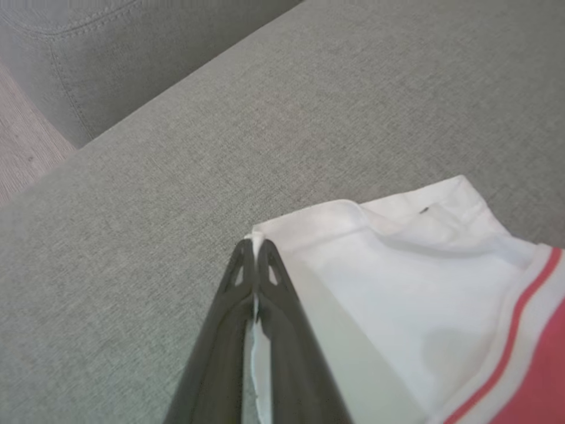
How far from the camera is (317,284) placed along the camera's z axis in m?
0.13

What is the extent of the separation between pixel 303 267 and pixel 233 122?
0.10 meters

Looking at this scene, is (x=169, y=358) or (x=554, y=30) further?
(x=554, y=30)

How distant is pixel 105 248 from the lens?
14.3 cm

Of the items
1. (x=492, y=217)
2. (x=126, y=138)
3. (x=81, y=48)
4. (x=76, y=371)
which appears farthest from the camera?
(x=81, y=48)

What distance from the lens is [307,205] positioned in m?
0.15

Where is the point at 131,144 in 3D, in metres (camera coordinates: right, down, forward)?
(-0.096, -0.043, 0.175)

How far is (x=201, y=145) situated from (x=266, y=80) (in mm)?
62

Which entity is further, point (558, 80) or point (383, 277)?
point (558, 80)

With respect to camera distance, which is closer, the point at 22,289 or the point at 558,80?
the point at 22,289

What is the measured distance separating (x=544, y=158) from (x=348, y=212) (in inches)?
4.54

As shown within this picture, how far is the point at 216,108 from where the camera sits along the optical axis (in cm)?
18.1

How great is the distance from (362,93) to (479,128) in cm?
6.8

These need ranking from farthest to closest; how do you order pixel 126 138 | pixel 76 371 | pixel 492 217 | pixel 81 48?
pixel 81 48 > pixel 126 138 > pixel 492 217 > pixel 76 371

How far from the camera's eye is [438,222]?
149 mm

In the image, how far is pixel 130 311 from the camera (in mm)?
130

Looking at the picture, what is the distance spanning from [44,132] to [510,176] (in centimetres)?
78.6

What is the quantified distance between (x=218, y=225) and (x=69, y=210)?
0.304 ft

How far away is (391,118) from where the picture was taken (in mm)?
171

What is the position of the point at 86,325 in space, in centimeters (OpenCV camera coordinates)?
(-9.6, 5.5, 12.8)

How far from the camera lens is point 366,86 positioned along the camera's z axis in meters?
0.18

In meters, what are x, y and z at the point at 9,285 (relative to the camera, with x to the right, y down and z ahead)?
(-0.148, 0.040, 0.137)

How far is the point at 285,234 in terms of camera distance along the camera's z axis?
141 millimetres
